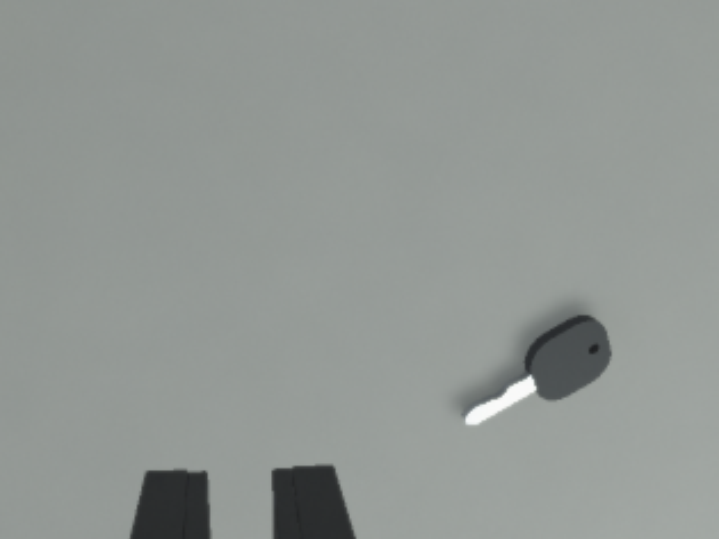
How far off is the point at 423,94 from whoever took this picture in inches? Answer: Somewhere near 8.2 inches.
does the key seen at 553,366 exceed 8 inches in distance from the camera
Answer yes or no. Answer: yes
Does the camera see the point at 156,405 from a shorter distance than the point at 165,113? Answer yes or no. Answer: no
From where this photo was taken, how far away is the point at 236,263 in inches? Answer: Around 8.2 inches.
